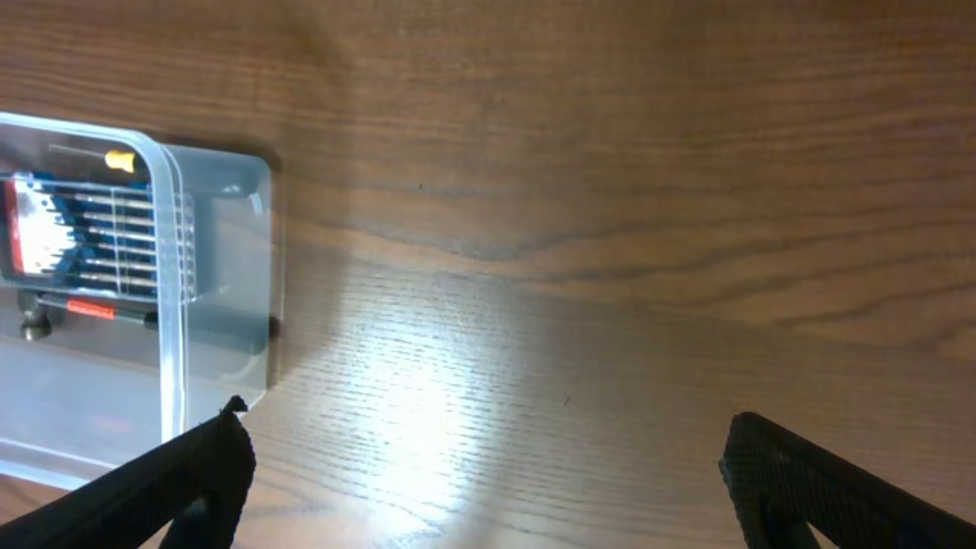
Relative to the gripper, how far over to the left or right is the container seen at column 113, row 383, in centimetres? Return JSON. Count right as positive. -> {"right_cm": -27.4}
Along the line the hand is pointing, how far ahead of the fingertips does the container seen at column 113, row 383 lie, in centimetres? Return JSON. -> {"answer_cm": 22.0}
